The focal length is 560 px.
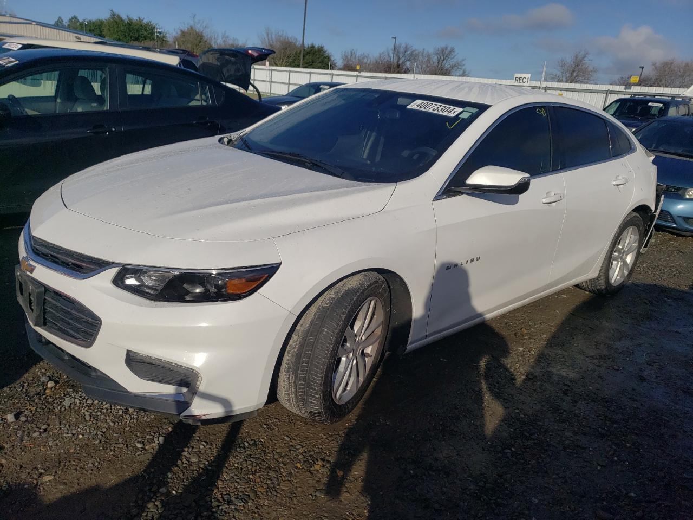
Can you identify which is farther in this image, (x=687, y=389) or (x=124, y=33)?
(x=124, y=33)

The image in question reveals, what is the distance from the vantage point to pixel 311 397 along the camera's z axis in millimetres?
2516

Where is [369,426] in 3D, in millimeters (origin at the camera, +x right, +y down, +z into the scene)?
(116, 840, 2846)

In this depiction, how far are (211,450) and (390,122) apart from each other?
214 cm

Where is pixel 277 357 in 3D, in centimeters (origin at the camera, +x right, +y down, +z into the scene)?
(-29, 41, 239)

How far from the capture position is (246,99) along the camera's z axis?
20.2 feet

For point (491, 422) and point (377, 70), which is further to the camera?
point (377, 70)

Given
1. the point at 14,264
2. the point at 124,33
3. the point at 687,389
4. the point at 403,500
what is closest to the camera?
the point at 403,500

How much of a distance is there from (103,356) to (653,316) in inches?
168

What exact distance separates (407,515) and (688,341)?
3.05m

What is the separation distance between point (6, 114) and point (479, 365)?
13.3 ft

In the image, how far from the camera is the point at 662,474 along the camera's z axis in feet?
8.90

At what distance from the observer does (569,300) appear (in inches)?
191

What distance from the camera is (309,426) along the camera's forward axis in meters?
2.83

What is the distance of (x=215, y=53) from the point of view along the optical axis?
8.27 m

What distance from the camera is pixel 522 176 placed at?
295 centimetres

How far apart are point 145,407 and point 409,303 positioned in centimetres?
136

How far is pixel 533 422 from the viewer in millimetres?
3023

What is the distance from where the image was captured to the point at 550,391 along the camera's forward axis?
3365 mm

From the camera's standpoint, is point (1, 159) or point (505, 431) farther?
point (1, 159)

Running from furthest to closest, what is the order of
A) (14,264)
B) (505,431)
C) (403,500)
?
1. (14,264)
2. (505,431)
3. (403,500)

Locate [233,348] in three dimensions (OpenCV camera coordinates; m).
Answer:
(-0.45, 0.35, 2.23)

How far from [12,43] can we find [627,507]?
7362mm
